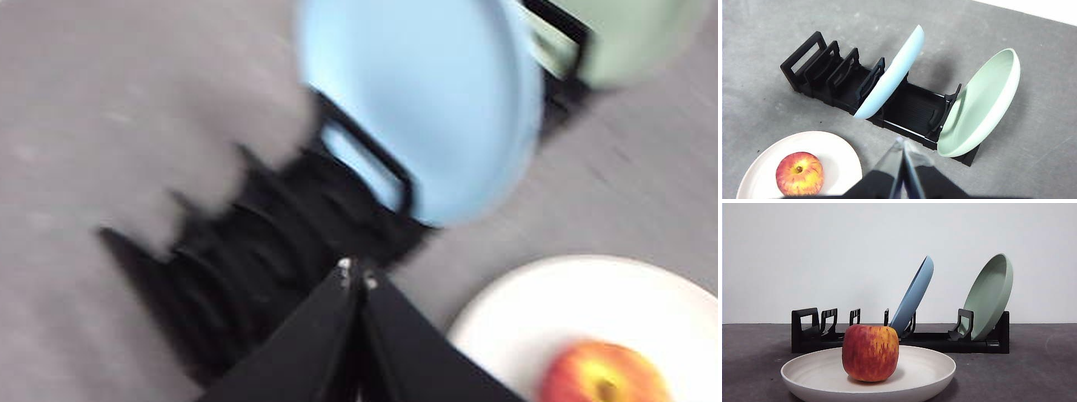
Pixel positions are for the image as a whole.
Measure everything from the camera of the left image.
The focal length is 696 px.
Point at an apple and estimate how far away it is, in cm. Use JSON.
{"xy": [605, 380], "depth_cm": 36.4}
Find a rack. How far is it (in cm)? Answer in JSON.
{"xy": [254, 251], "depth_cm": 48.6}
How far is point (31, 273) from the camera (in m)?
0.52
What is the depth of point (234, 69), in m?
0.61
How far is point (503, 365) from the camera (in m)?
0.43
